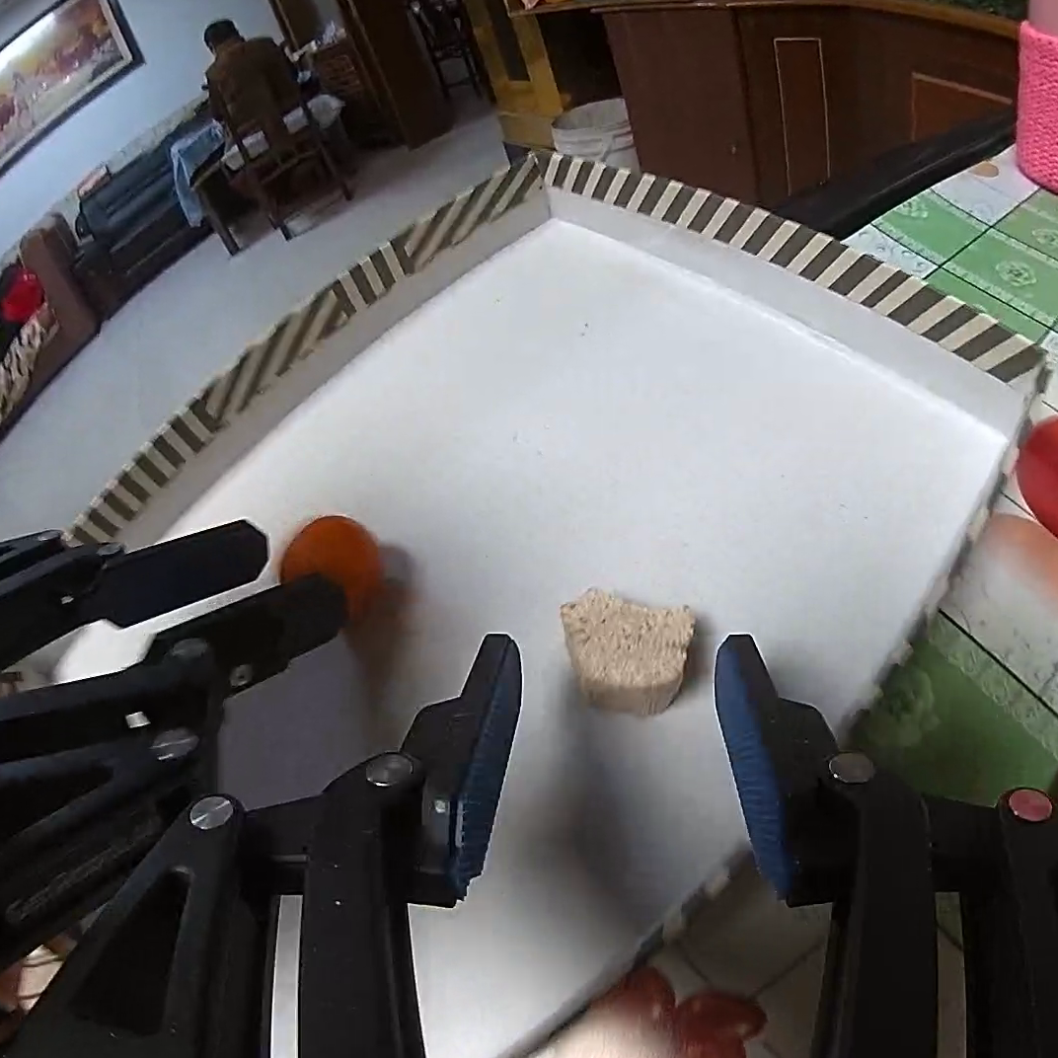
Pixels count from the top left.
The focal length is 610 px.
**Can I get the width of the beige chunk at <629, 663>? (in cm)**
Approximately 3 centimetres

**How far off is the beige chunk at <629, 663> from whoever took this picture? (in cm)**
Approximately 13 centimetres

